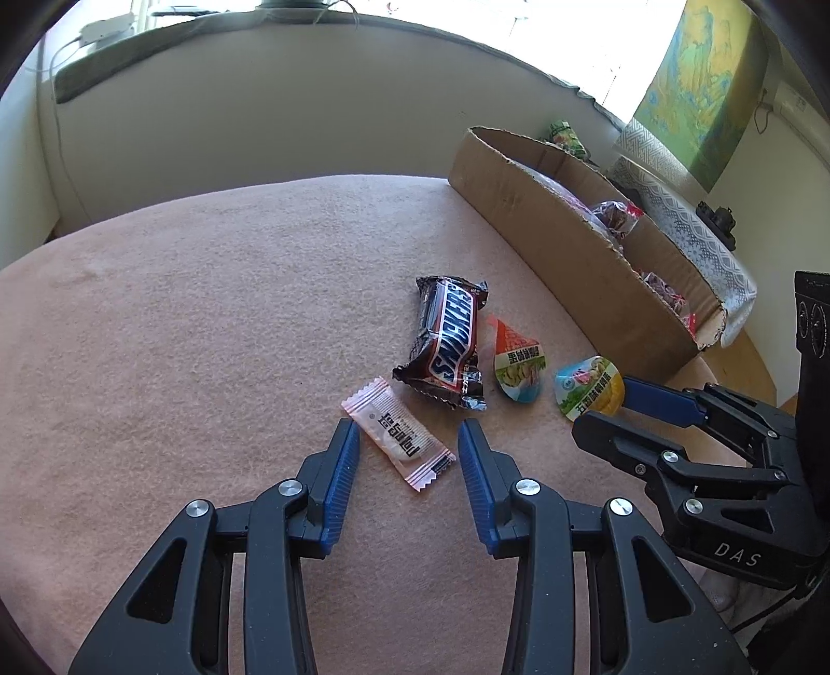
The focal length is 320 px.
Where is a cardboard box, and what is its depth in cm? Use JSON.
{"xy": [545, 229], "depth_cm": 19.4}
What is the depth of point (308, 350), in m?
0.143
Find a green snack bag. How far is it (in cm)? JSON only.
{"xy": [568, 138], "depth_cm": 64.0}
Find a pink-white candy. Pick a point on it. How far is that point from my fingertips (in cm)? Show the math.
Where the fingertips would meet: at (408, 428), depth ≈ 13.1 cm
Pink-white candy: at (400, 436), depth ≈ 12.7 cm
Ahead = object depth − fingertip depth = 12.7 − 13.1 = -0.4 cm
Right of the fingertips ≈ -0.3 cm
Down from the fingertips ≈ 0.3 cm
Distance = √(ahead² + right² + down²) = √((-0.4)² + (-0.3)² + 0.3²) = 0.6 cm
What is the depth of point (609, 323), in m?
0.173
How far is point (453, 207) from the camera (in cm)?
25.0
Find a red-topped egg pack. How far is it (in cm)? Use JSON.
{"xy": [519, 364], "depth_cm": 14.2}
